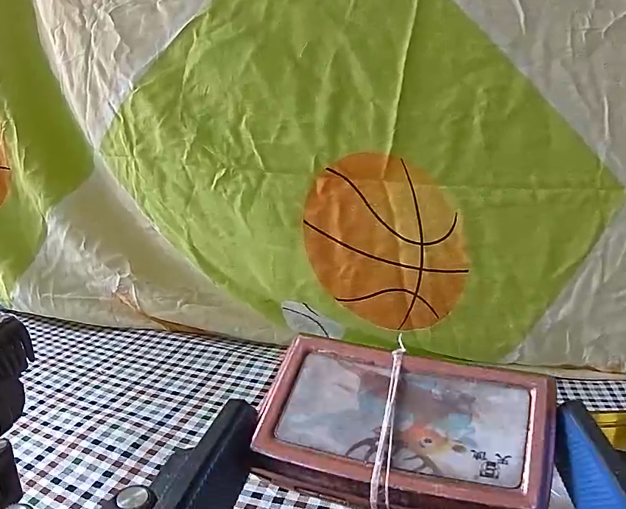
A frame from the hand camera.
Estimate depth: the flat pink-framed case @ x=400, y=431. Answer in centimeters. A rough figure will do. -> Around 10 centimeters.
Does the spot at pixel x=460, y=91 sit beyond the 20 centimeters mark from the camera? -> Yes.
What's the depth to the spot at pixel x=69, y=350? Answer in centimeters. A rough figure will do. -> Around 42 centimeters.
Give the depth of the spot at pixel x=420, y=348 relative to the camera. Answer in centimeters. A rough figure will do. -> Around 43 centimeters.
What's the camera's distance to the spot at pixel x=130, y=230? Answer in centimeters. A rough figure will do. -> Around 46 centimeters.
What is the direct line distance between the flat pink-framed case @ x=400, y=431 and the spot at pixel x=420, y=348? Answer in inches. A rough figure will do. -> Around 14 inches.
